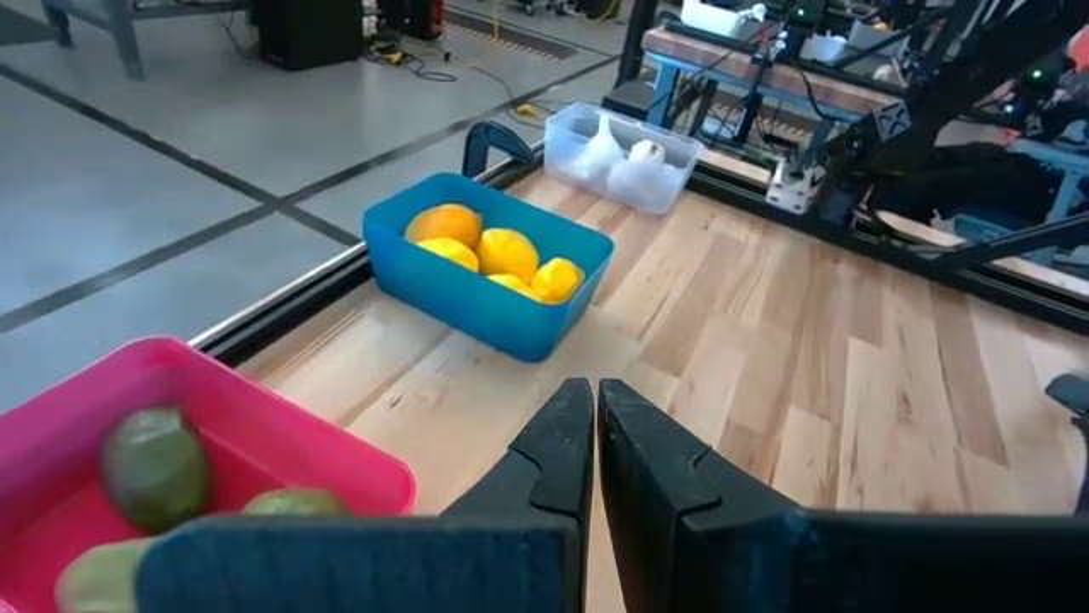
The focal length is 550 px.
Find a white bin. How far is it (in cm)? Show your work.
Pixel: (652, 193)
Edges: (544, 133), (686, 181)
Span in pixels = sqrt((686 - 544)**2 + (181 - 133)**2) = 150 px
Physical span ~ 18.4 cm
Depth = focal length * physical span / span in pixels = 550 * 18.4 / 150 = 67.5 cm
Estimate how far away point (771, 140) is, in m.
3.119
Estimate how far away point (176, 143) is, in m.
2.367
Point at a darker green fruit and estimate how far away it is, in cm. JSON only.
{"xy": [157, 479], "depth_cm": 26.8}
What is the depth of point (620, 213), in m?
0.669
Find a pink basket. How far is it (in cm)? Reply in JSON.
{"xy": [274, 448], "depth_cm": 31.1}
